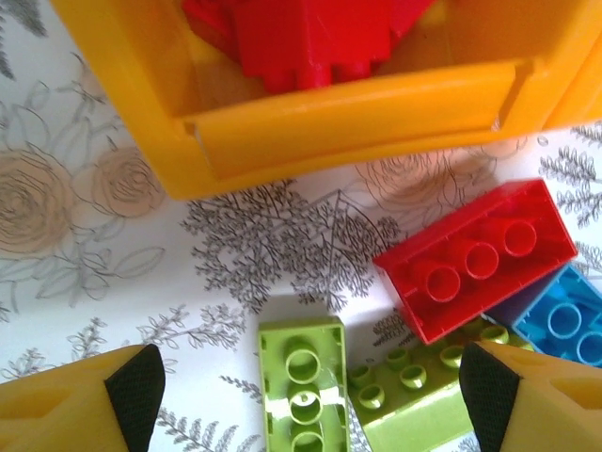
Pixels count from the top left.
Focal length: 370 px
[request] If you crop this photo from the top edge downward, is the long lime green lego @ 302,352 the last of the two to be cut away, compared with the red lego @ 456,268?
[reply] yes
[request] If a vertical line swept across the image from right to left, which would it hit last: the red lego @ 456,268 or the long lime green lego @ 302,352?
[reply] the long lime green lego
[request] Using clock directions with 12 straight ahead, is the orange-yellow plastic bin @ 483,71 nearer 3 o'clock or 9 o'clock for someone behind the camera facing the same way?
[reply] 3 o'clock
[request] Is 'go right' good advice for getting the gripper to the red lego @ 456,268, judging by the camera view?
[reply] yes
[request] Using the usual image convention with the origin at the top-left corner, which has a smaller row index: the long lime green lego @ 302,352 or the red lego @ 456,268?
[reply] the red lego
